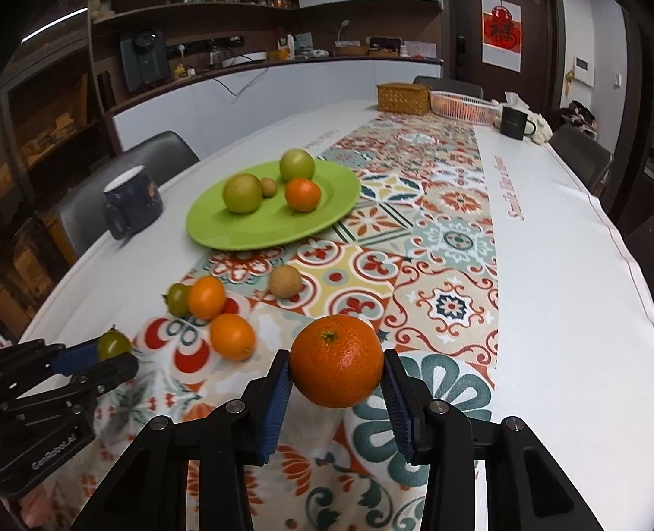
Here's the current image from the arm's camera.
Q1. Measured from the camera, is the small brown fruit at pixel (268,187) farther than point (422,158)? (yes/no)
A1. no

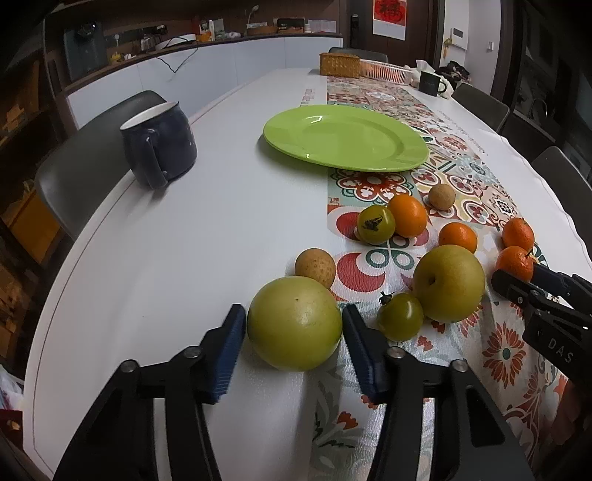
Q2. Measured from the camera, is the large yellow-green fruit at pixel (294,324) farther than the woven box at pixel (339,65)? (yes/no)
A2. no

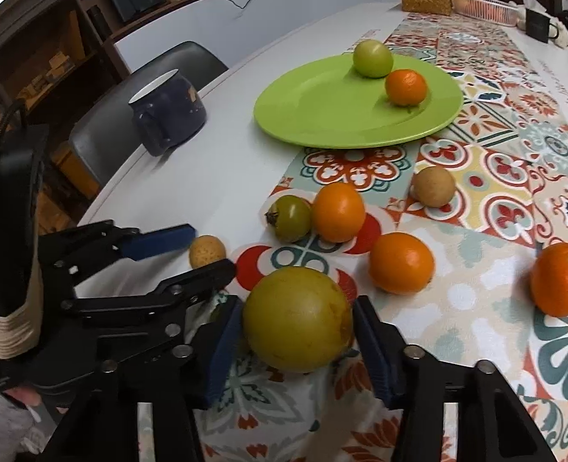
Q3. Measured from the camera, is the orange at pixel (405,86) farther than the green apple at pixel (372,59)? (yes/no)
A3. no

